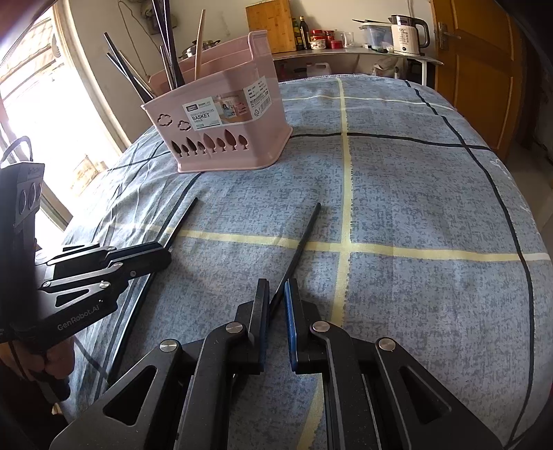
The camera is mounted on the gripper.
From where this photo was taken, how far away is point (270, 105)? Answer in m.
0.197 m
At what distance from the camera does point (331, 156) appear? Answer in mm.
198 mm
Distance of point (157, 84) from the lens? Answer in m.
0.194 m
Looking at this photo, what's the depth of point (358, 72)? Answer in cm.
109.3 cm
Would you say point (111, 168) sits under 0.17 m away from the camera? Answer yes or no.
No
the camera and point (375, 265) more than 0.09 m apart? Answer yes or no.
Yes
